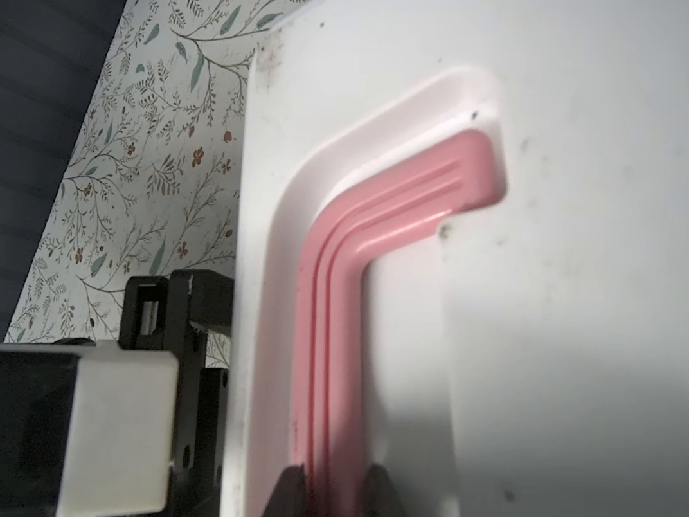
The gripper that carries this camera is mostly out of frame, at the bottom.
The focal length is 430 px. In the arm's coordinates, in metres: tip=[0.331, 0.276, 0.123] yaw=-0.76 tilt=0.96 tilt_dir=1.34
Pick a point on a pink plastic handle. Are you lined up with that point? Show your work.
Pink plastic handle: pixel (393, 209)
Going straight down, the gripper lands at: (330, 491)
Gap right in the picture ~ 0.019 m
Gap up in the picture ~ 0.057 m
Picture right, in the arm's axes = (cos(yaw), sin(yaw)) = (cos(-0.76), sin(-0.76)) = (0.725, -0.689)
Picture up, in the arm's axes = (-sin(yaw), cos(yaw)) = (0.689, 0.725)
Move = gap right * picture right + gap up * picture up = 0.019 * (0.725, -0.689) + 0.057 * (0.689, 0.725) = (0.053, 0.028) m
Goal = tip + move = (0.331, 0.276) + (0.053, 0.028) = (0.384, 0.304) m
Length of the move = sqrt(0.053**2 + 0.028**2) = 0.060 m
Lined up (within 0.02 m)? 0.060 >= 0.02, so no
